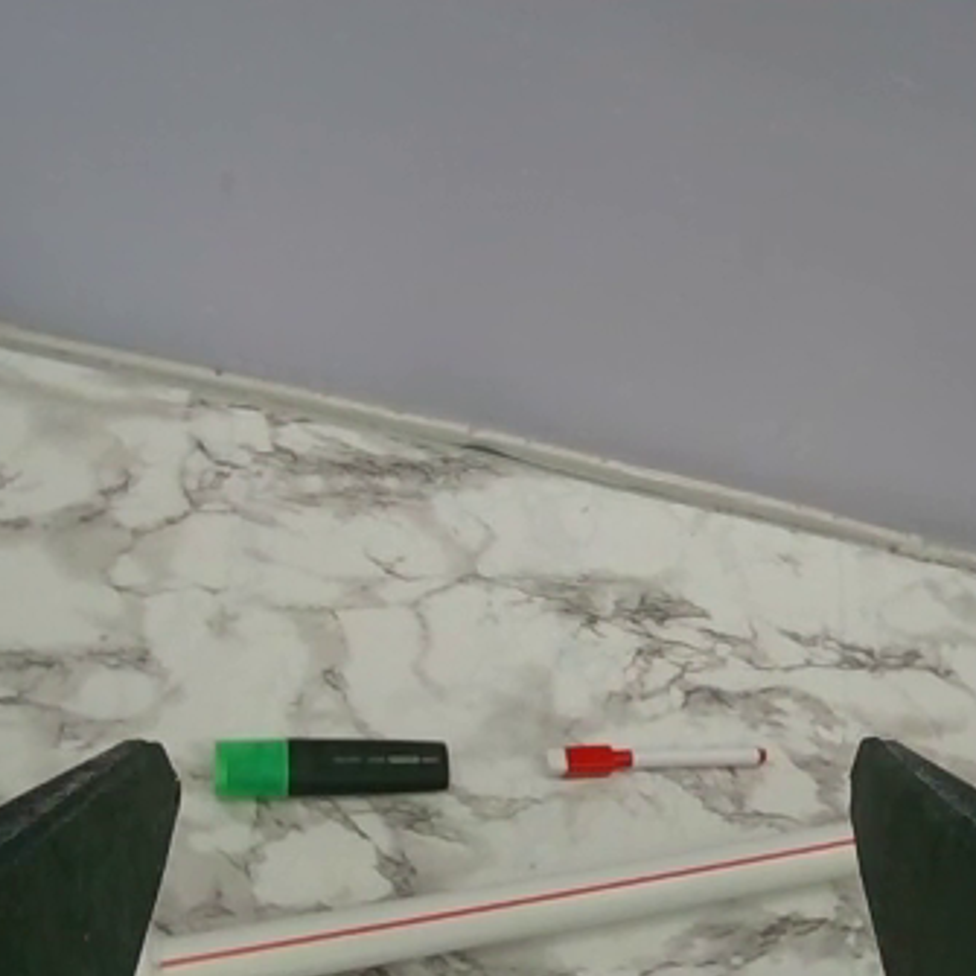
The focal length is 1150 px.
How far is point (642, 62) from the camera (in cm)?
45.7
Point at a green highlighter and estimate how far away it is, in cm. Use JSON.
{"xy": [252, 767], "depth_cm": 49.9}
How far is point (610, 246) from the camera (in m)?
0.537
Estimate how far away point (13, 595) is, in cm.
53.5
